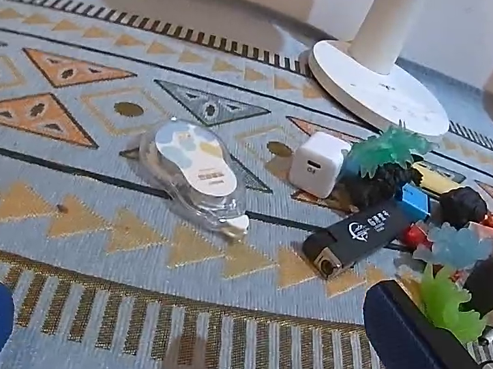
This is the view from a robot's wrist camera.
Q1. If the white charger cube at (318, 164) is dragged toward the correction-tape dispenser, which side of the white charger cube at (318, 164) leads, right or left?
A1. left

Q2. If the white charger cube at (318, 164) stays put and the correction-tape dispenser is nudged sideways toward it, is the correction-tape dispenser nudged right or left?
A2. right

